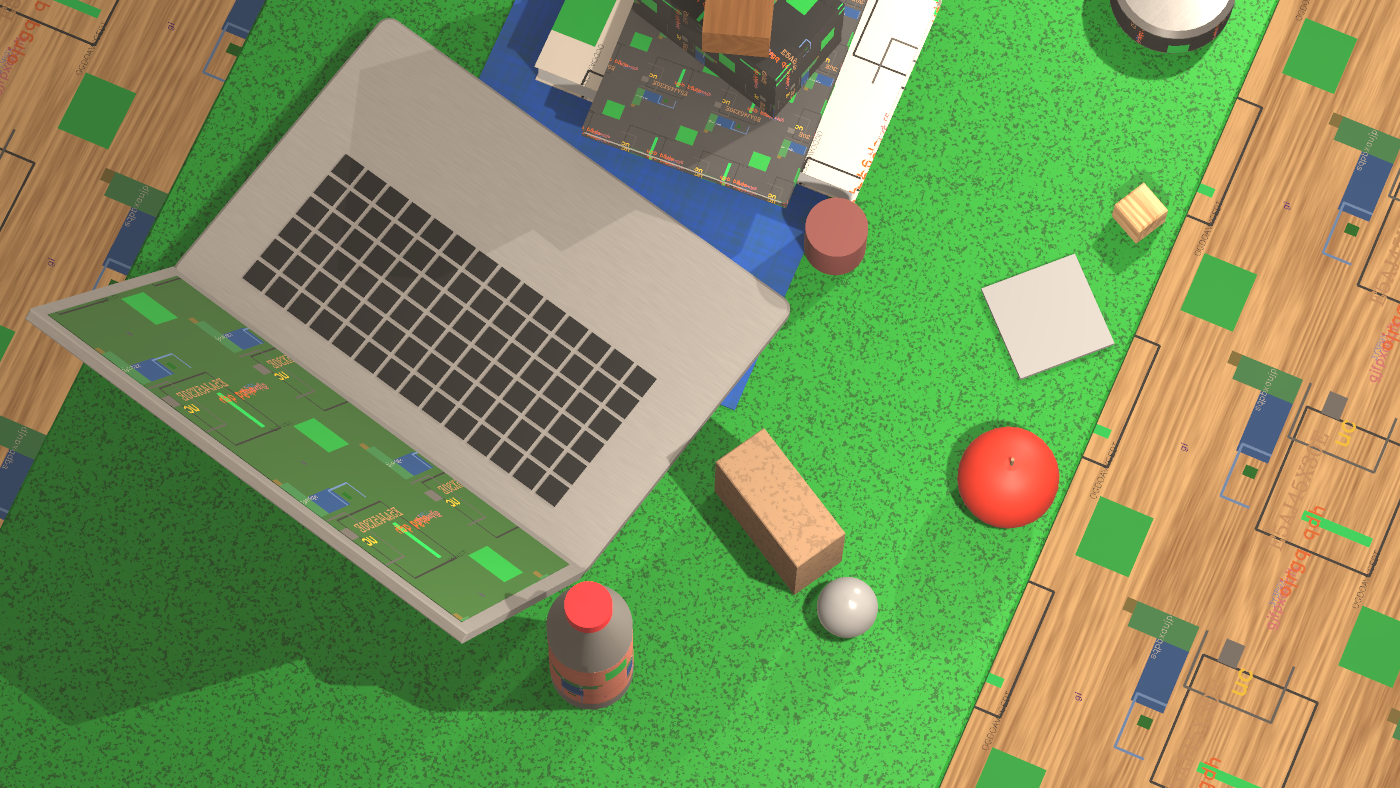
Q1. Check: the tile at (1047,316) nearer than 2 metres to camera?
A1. no

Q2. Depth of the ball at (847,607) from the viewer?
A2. 3.08 metres

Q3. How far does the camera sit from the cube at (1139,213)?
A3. 3.18 metres

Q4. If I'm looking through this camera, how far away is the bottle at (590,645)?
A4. 2.98 metres

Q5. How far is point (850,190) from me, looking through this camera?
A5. 3.19 metres

